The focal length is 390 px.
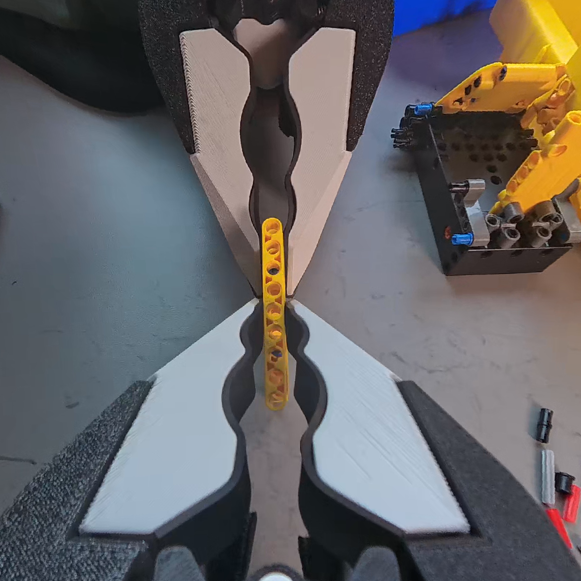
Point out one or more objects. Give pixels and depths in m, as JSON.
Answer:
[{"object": "black-and-yellow brick-built model", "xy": [520, 179], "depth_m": 0.188}, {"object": "thin yellow perforated plastic beam", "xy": [275, 320], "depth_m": 0.139}]

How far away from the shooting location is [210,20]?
16.2cm

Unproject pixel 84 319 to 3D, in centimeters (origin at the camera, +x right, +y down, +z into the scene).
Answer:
(-10.1, 1.6, 18.8)

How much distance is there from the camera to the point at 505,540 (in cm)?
5.8

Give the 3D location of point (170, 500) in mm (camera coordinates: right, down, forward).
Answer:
(-21, 37, 62)

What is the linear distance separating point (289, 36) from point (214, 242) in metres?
0.097

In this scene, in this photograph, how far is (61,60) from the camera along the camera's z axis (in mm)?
252

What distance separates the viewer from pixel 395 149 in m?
0.265

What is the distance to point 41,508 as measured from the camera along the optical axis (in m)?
0.060

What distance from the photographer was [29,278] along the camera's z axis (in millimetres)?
196

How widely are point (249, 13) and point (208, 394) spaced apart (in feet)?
0.493

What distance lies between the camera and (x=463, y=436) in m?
0.078

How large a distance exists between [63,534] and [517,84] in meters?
0.249

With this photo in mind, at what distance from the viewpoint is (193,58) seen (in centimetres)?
15.8
